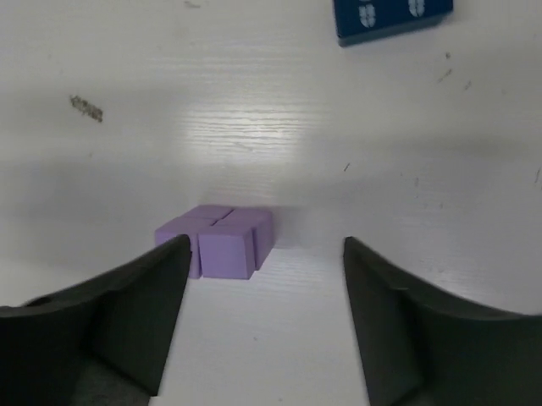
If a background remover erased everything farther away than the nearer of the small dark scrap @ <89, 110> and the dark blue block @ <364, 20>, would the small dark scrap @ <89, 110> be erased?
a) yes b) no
a) yes
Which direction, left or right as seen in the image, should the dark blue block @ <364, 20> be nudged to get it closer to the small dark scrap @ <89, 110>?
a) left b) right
a) left
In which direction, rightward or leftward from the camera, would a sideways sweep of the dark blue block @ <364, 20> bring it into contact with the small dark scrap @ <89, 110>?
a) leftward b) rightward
a) leftward
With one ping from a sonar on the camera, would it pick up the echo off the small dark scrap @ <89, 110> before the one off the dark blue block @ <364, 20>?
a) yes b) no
b) no
